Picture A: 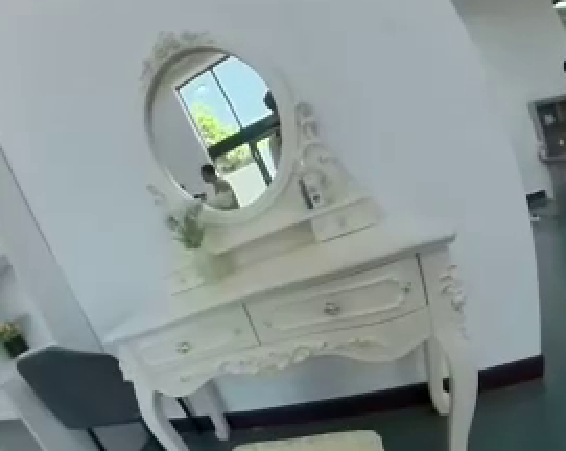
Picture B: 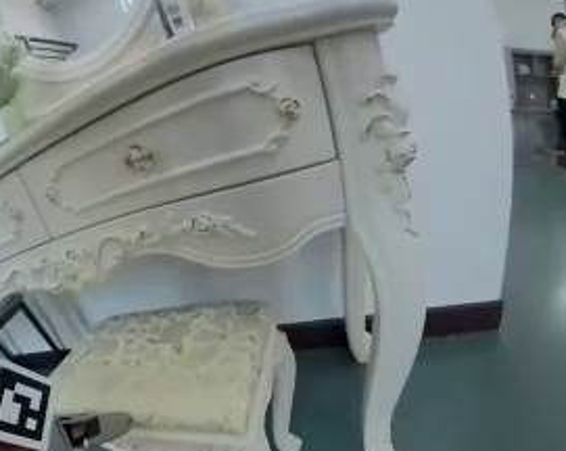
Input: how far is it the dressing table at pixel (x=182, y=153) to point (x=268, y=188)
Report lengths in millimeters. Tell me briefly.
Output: 100 millimetres
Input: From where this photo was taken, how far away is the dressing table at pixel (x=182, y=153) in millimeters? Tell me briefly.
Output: 347 millimetres.
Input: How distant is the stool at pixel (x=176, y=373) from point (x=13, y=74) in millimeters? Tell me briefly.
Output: About 718 millimetres apart.
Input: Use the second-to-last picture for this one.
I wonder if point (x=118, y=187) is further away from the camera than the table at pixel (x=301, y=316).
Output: yes
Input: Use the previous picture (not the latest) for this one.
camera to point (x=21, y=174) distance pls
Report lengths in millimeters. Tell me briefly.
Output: Estimated at 1262 millimetres.
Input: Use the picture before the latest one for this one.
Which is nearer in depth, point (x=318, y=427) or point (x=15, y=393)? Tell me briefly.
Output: That would be point (x=15, y=393).
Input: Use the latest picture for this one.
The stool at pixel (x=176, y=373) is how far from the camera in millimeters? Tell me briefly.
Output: Close to 344 millimetres.
